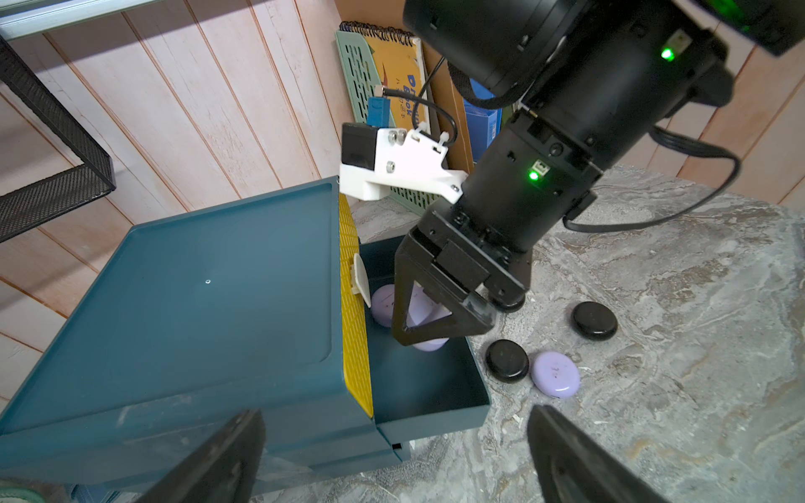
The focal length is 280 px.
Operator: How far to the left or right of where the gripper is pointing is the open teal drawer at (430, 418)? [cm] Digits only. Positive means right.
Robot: +2.6
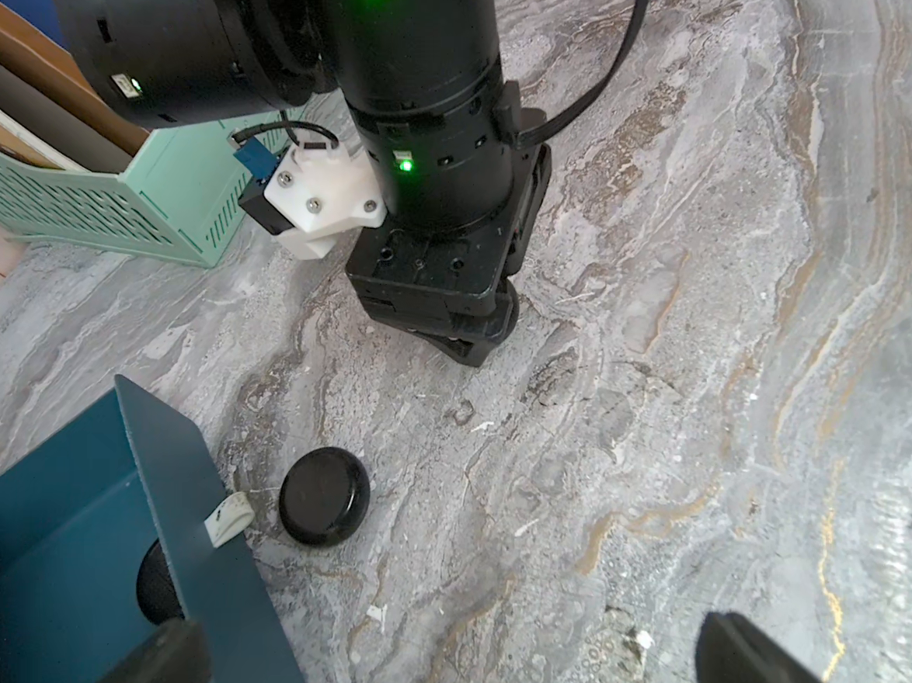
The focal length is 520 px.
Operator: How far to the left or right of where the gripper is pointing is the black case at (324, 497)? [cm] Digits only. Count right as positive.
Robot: -6.4
